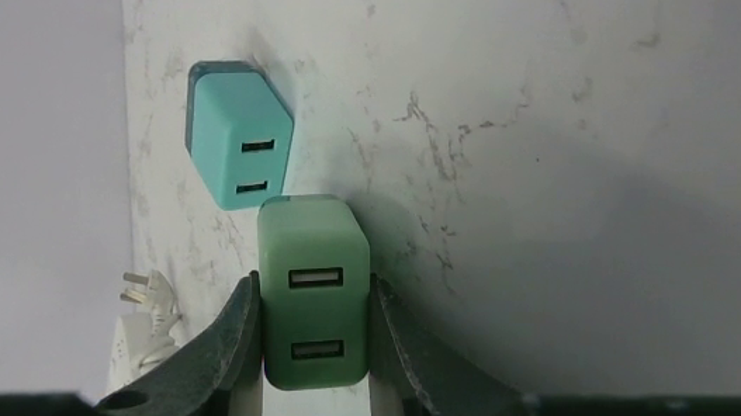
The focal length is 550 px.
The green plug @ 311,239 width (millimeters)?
Approx. 25 mm.
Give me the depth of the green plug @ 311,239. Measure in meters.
Approx. 0.13 m.
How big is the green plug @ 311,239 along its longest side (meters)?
Approx. 0.05 m.
